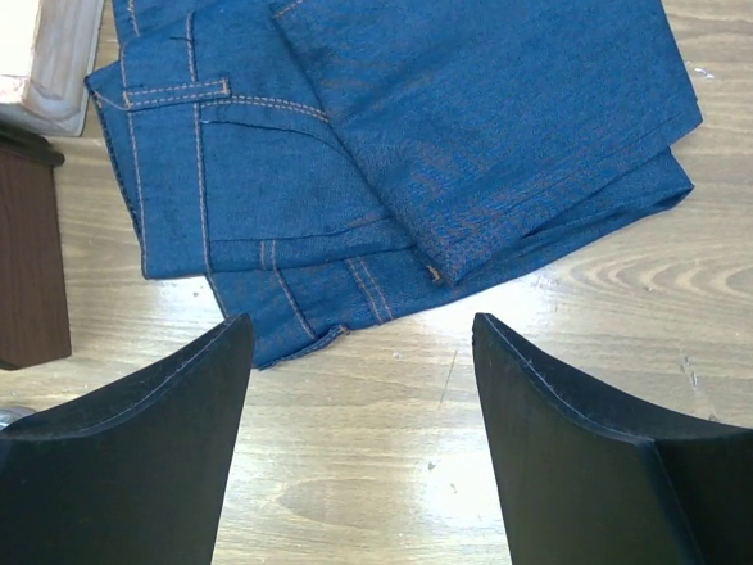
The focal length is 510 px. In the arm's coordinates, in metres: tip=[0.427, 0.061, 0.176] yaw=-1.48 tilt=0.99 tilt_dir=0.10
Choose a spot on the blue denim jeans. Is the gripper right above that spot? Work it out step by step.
Blue denim jeans: at (367, 135)
Where the gripper would land: (375, 323)
Gap right in the picture: about -0.003 m
Gap up in the picture: about 0.107 m
Picture right, in the arm's axes = (cos(yaw), sin(yaw)) = (cos(-1.48), sin(-1.48)) = (0.091, -0.996)
Picture up, in the arm's axes = (-sin(yaw), cos(yaw)) = (0.996, 0.091)
Move = gap right * picture right + gap up * picture up = -0.003 * (0.091, -0.996) + 0.107 * (0.996, 0.091) = (0.106, 0.013) m
Target = tip + move = (0.427, 0.061) + (0.106, 0.013) = (0.533, 0.074) m
Length of the move = sqrt(0.106^2 + 0.013^2) = 0.107 m
Lined up (within 0.02 m)? 0.107 >= 0.02, so no
